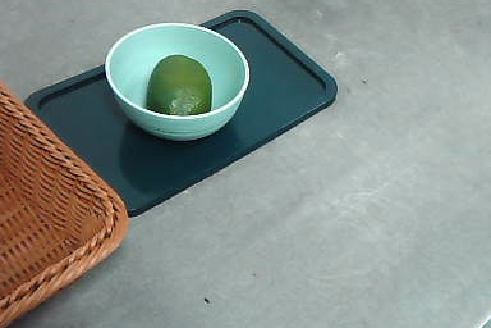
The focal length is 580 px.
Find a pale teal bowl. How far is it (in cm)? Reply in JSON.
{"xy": [132, 60], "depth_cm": 52.4}
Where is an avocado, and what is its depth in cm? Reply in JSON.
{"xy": [179, 83], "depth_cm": 51.0}
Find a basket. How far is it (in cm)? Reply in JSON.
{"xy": [15, 233], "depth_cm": 44.2}
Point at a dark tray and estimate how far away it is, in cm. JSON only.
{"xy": [284, 86], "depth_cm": 59.1}
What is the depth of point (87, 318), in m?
0.421
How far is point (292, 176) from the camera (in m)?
0.527
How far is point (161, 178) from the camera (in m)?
0.501
